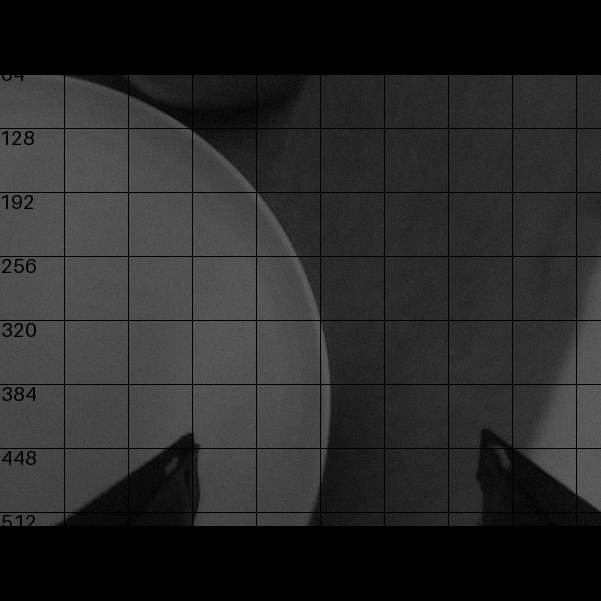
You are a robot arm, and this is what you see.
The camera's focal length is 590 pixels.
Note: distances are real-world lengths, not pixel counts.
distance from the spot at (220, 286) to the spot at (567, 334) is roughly 0.120 metres
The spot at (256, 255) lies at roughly 0.206 metres from the camera.
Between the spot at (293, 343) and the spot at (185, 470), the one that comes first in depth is the spot at (185, 470).
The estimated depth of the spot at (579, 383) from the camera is 0.194 metres.
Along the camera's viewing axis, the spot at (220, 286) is 0.206 metres out.
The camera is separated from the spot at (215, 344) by 0.204 metres.
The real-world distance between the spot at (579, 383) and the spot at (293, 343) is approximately 0.098 metres.
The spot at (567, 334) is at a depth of 0.196 metres.
